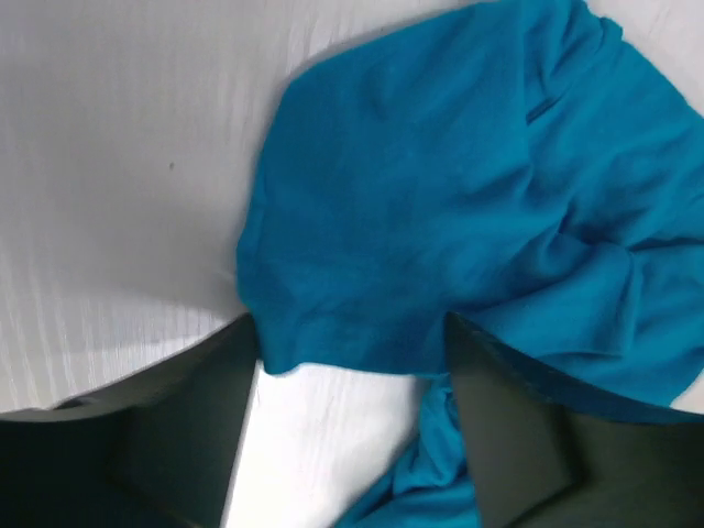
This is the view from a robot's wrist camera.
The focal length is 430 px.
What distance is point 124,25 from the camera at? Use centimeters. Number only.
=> 9.2
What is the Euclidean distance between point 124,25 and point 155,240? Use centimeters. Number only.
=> 5.2
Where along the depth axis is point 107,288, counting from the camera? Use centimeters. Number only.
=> 12.2
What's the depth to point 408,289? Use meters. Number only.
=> 0.150
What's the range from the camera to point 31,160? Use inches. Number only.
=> 3.9
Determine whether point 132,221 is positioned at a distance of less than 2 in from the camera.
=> no
